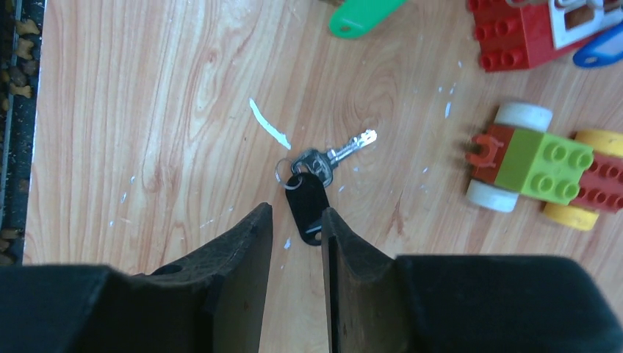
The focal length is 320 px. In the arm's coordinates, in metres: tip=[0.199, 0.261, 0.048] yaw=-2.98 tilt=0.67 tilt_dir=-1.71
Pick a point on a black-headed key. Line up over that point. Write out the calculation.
Black-headed key: pixel (308, 200)
Going straight down, the gripper lands at: (285, 193)
Error right in the image ≈ 0.013 m
Error up in the image ≈ -0.004 m
Image right, in the arm's axes = (cos(yaw), sin(yaw)) = (cos(-2.98), sin(-2.98)) = (-0.987, -0.161)
Image up, in the arm's axes = (-sin(yaw), cos(yaw)) = (0.161, -0.987)
Move = error right * image right + error up * image up = 0.013 * (-0.987, -0.161) + (-0.004) * (0.161, -0.987) = (-0.013, 0.002) m
Target = tip + move = (0.199, 0.261) + (-0.013, 0.002) = (0.186, 0.263) m
Distance to move = sqrt((-0.013)^2 + 0.002^2) = 0.013 m
Lined up before the move (within 0.02 m)? 0.013 < 0.02, so yes
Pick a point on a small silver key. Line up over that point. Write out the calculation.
Small silver key: pixel (321, 162)
Going straight down, the gripper lands at: (285, 193)
Error right in the image ≈ 0.021 m
Error up in the image ≈ 0.017 m
Image right, in the arm's axes = (cos(yaw), sin(yaw)) = (cos(-2.98), sin(-2.98)) = (-0.987, -0.161)
Image up, in the arm's axes = (-sin(yaw), cos(yaw)) = (0.161, -0.987)
Move = error right * image right + error up * image up = 0.021 * (-0.987, -0.161) + 0.017 * (0.161, -0.987) = (-0.018, -0.020) m
Target = tip + move = (0.199, 0.261) + (-0.018, -0.020) = (0.181, 0.241) m
Distance to move = sqrt((-0.018)^2 + (-0.020)^2) = 0.027 m
Lined up before the move (within 0.02 m)? 0.027 >= 0.02, so no
